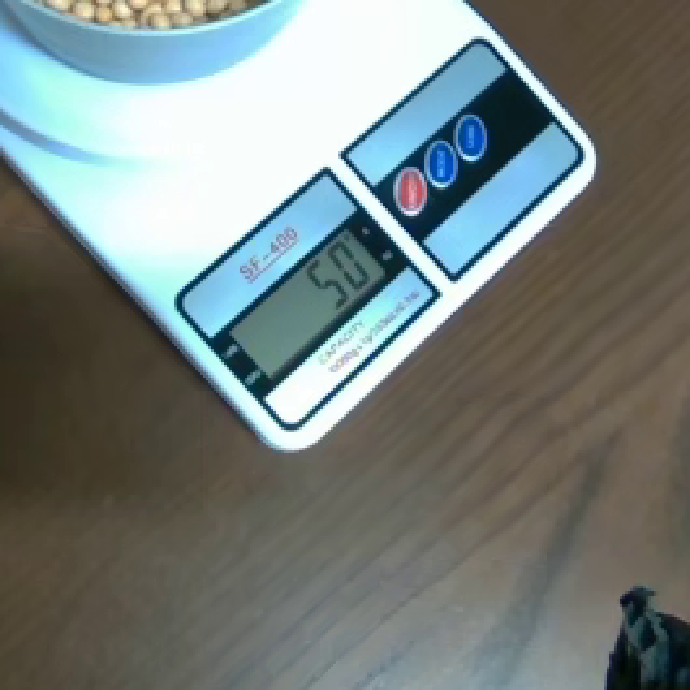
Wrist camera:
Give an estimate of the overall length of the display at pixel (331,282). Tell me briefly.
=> 5.2 cm.
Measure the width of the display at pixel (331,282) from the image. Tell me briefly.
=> That'd be about 2.0 cm.
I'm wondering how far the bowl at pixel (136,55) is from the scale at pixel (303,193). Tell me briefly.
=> 7.1 cm
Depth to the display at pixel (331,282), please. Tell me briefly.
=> I'd say 26.8 cm.
